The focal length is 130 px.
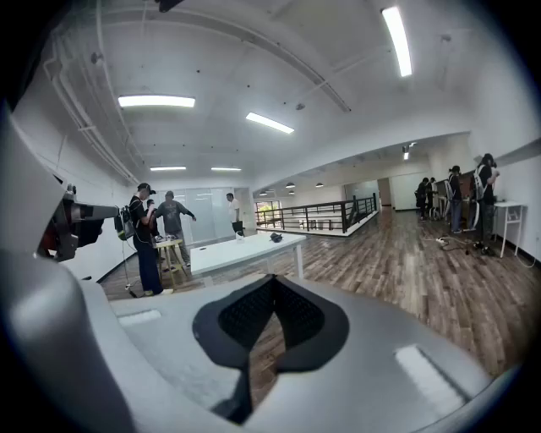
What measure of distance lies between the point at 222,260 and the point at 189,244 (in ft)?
14.429

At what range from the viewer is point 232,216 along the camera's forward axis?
11.716ft

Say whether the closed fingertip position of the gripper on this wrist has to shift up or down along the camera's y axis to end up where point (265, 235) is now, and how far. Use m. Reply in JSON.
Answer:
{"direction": "down", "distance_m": 0.162}

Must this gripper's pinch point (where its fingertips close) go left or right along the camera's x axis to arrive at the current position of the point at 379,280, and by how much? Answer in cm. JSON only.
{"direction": "right", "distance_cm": 113.6}

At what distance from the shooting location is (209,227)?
15.003 feet

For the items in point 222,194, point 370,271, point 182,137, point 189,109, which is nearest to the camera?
point 370,271

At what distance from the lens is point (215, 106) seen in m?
2.152

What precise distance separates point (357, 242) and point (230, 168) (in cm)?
432.0

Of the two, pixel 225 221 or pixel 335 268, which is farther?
pixel 225 221

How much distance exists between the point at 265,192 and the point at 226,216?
2.065 metres

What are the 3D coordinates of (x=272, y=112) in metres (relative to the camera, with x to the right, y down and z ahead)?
(-0.073, -2.459, 2.605)

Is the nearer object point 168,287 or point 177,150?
point 168,287

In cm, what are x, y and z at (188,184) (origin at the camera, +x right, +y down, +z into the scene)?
(-322.9, -111.9, 416.7)

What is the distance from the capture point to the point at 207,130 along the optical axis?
2.906 meters

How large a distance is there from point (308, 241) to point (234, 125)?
360.5 cm

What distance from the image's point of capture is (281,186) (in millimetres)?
5439

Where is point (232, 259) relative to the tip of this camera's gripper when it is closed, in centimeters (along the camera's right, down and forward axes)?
(-24.2, 20.6, 59.7)

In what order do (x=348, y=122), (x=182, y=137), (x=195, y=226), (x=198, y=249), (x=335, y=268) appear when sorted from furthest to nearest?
(x=195, y=226) > (x=182, y=137) > (x=348, y=122) > (x=335, y=268) > (x=198, y=249)

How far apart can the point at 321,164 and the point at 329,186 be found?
1829mm

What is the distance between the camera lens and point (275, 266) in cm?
202.1

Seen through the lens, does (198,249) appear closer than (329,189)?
Yes

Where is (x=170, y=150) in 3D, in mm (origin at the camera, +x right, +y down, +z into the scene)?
(-3273, -2013, 3056)

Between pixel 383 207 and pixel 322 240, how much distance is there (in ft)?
11.917

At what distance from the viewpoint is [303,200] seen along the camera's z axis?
18.581ft

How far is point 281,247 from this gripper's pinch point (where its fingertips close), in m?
0.814

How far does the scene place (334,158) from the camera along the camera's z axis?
284.7cm

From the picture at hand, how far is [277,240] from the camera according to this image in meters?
0.971
